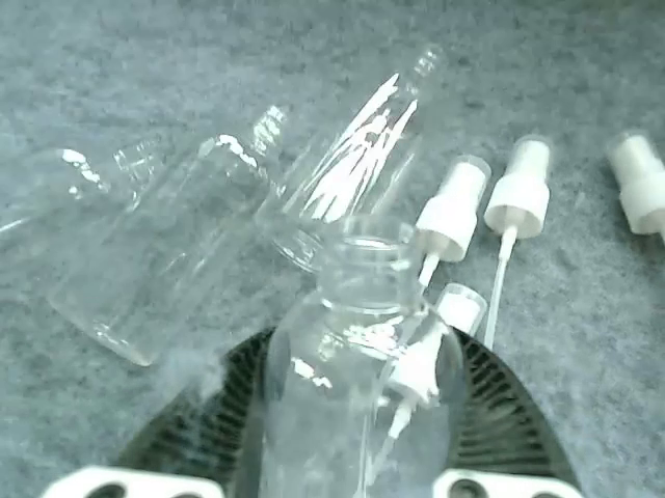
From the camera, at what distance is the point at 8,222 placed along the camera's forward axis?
0.681ft

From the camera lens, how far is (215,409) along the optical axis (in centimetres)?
9.0

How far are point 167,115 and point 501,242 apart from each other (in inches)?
6.63

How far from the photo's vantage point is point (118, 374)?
0.18 metres

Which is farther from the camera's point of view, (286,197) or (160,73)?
(160,73)

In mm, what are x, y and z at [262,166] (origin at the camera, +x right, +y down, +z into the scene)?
(-38, -39, 218)

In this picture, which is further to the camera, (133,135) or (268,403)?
(133,135)

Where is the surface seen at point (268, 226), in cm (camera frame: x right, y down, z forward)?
(-3.3, -1.0, 20.6)

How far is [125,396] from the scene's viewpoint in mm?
178

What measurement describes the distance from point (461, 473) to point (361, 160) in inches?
6.35

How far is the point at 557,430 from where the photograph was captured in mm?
171

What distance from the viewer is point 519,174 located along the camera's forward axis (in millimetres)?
193

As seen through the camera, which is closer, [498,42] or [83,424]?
[83,424]

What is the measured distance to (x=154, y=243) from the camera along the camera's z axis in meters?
0.20

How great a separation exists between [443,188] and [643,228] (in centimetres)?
8.5

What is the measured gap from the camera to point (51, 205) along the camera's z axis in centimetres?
21.1

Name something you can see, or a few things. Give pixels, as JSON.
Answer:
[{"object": "clear bottle", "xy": [348, 405]}]

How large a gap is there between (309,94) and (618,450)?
0.20 m
